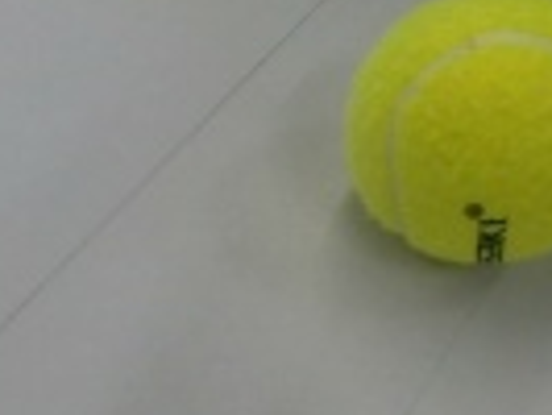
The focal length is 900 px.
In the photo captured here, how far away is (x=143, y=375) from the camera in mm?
208

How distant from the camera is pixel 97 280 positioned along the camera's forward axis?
224 mm

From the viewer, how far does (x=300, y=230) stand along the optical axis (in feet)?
0.801

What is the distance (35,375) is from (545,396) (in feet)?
0.394

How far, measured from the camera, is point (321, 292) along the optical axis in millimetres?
231

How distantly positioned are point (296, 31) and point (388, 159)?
9.8 centimetres

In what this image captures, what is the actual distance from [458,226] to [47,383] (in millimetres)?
101

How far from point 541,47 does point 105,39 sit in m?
0.138

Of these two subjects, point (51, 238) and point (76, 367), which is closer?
point (76, 367)

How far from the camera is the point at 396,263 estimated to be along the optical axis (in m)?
0.242

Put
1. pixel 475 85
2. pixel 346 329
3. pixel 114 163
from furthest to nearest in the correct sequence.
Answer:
pixel 114 163 → pixel 346 329 → pixel 475 85

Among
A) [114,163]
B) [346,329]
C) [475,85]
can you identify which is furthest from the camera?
[114,163]

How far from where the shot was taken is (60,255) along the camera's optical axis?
0.227m

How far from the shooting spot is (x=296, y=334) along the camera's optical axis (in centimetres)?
22.2

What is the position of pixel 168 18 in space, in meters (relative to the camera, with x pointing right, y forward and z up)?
(-0.036, 0.295, 0.061)

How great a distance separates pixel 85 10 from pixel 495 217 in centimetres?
15.5

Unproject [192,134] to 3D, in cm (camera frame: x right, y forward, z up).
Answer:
(-2.5, 26.2, 2.1)

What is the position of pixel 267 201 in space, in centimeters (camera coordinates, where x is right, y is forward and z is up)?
(-0.3, 24.9, 0.1)

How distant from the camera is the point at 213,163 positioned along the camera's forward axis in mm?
256

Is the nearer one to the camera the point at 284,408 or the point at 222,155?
the point at 284,408

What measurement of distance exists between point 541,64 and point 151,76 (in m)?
0.119

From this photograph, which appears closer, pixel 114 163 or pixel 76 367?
pixel 76 367

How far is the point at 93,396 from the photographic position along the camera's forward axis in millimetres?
203
